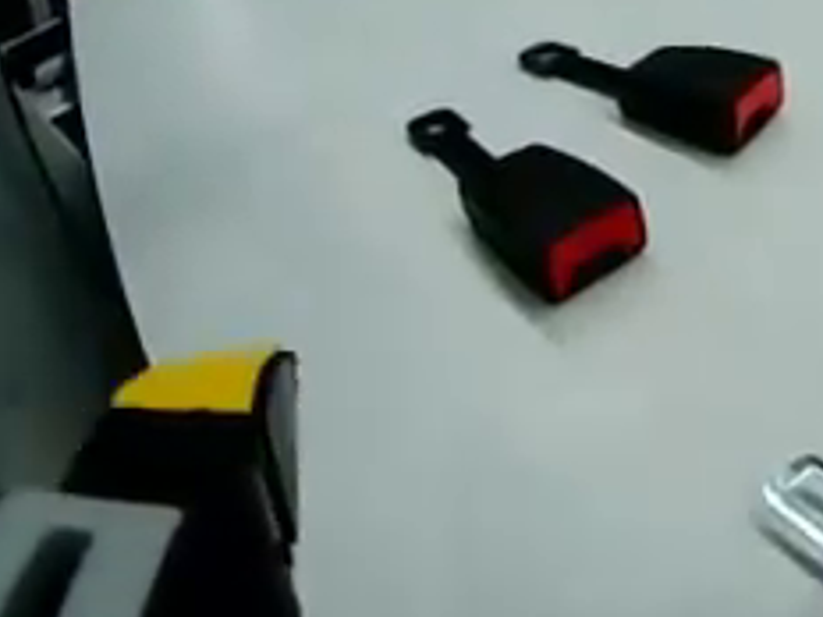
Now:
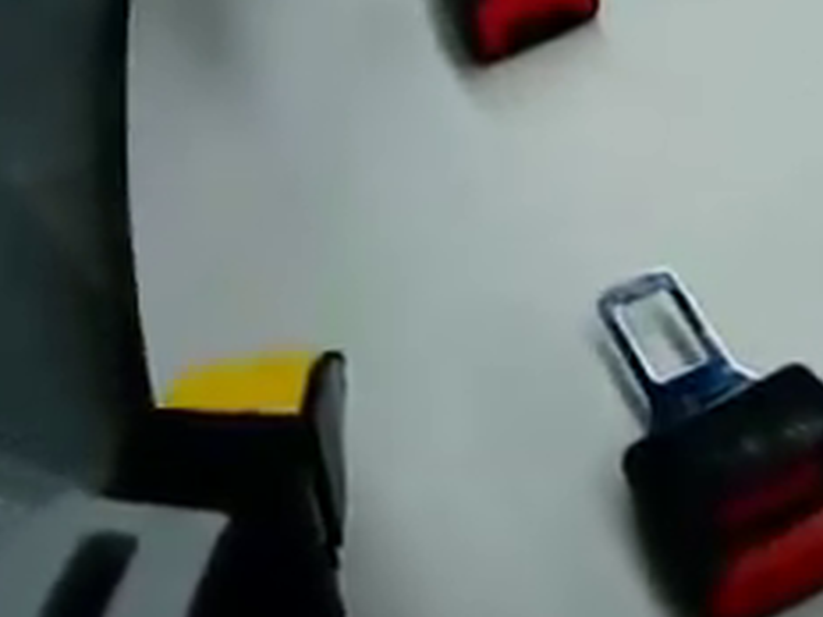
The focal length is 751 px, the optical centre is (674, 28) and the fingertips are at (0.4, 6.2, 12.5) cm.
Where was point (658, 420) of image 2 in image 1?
out of view
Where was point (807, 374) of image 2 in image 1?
out of view
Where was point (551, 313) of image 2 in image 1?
[709, 512]
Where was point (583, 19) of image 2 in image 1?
[635, 252]
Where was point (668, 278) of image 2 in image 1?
[813, 457]
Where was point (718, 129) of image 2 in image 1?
[788, 332]
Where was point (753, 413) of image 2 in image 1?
out of view
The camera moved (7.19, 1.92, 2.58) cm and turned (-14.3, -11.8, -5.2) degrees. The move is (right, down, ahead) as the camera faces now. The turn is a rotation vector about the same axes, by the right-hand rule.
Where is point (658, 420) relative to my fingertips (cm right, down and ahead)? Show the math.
Match in image 1: out of view, so can't triangulate
Estimated depth ≈ 14.7 cm
Right of the camera ≈ -0.4 cm
Down from the camera ≈ 8.5 cm
From the fingertips = (right, down, depth) − fingertips = (-0.4, 8.5, 14.7) − (0.4, 6.2, 12.5) = (-0.8, 2.3, 2.2) cm
Between the fingers? no
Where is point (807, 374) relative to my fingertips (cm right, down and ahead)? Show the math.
Match in image 1: out of view, so can't triangulate
Estimated depth ≈ 13.9 cm
Right of the camera ≈ 2.7 cm
Down from the camera ≈ 7.0 cm
From the fingertips = (right, down, depth) − fingertips = (2.7, 7.0, 13.9) − (0.4, 6.2, 12.5) = (2.3, 0.8, 1.4) cm
Between the fingers? maybe
